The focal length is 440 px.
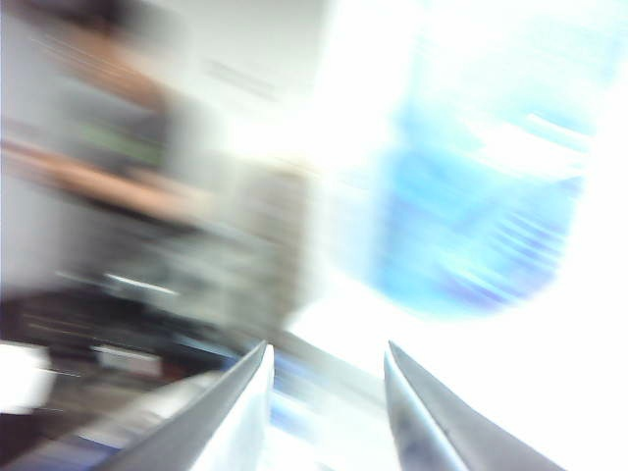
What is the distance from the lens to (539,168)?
43.5cm

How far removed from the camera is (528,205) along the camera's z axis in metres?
0.448

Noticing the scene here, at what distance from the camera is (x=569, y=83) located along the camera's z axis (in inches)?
16.05

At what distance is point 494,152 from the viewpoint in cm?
44.9

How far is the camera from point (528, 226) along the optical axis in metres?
0.453

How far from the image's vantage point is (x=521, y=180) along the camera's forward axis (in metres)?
0.444

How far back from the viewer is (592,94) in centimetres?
40.3

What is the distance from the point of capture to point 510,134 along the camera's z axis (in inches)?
17.26

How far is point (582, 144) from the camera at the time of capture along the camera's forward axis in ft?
1.364
